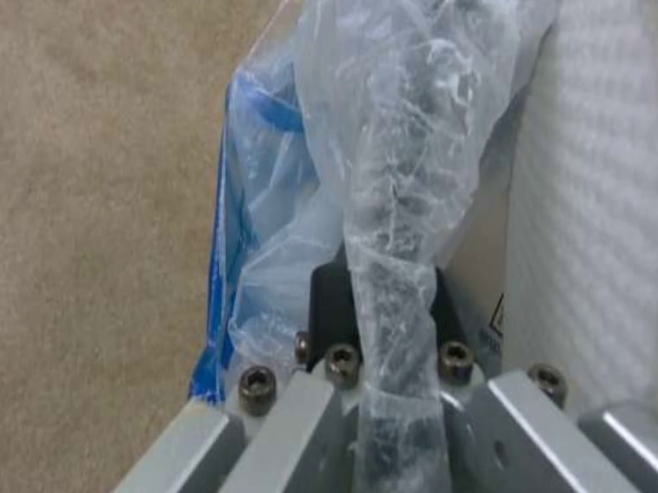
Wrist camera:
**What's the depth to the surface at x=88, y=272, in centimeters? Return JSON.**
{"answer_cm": 41.1}

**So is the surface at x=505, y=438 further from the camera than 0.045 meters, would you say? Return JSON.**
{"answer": true}

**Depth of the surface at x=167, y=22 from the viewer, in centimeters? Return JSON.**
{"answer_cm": 60.4}

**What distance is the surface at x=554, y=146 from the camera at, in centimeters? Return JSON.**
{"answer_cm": 14.7}

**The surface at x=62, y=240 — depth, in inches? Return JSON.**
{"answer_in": 16.5}

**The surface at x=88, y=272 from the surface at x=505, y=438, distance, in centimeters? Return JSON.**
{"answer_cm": 42.8}

